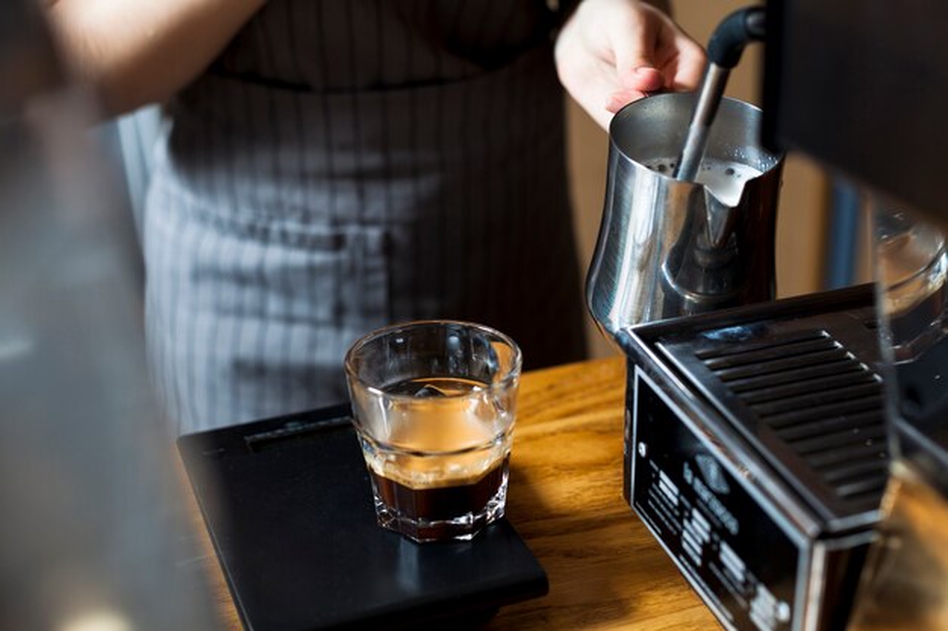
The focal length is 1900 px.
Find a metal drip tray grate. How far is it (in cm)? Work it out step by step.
Position in the image: (794, 397)
Endpoints: (691, 318), (885, 475)
Span in pixels = √((885 − 691)² + (475 − 318)²) = 250 px
Real span ≈ 11.4 cm
Distance from the camera = focal length × real span ÷ span in pixels = 1900 × 11.4 ÷ 250 = 86.6 cm
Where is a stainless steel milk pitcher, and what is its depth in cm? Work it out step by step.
Position in the image: (683, 218)
Endpoints: (644, 321), (723, 100)
Span in pixels = √((723 − 644)² + (321 − 100)²) = 235 px
Real span ≈ 11.8 cm
Distance from the camera = focal length × real span ÷ span in pixels = 1900 × 11.8 ÷ 235 = 95.4 cm
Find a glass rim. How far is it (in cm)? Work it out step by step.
Position in the image: (429, 323)
Endpoints: (346, 353), (521, 353)
Span in pixels = 521 − 346 = 175 px
Real span ≈ 8.6 cm
Distance from the camera = focal length × real span ÷ span in pixels = 1900 × 8.6 ÷ 175 = 93.4 cm
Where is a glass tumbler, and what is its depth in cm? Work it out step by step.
Position in the image: (435, 424)
Endpoints: (429, 321), (442, 539)
Span in pixels = √((442 − 429)² + (539 − 321)²) = 218 px
Real span ≈ 10.5 cm
Distance from the camera = focal length × real span ÷ span in pixels = 1900 × 10.5 ÷ 218 = 91.5 cm
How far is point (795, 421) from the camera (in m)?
0.842
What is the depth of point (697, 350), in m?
0.900
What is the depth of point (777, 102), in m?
0.749
